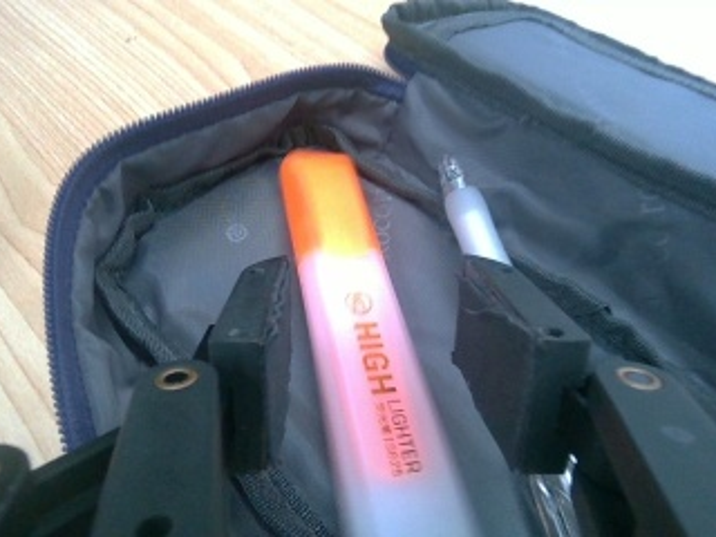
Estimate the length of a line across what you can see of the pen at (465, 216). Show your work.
Actual span ~ 1.1 cm
Endpoints: (449, 223), (486, 208)
Apparent span = sqrt((486 - 449)**2 + (223 - 208)**2) = 40 px
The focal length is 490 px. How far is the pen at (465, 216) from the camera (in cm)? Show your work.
Distance from the camera = focal length * actual span / apparent span = 490 * 1.1 / 40 = 13.5 cm
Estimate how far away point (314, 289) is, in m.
0.13
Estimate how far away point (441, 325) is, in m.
0.14
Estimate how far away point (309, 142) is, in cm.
17.4
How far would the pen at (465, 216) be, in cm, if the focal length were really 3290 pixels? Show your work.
Distance from the camera = focal length * actual span / apparent span = 3290 * 1.1 / 40 = 90.5 cm
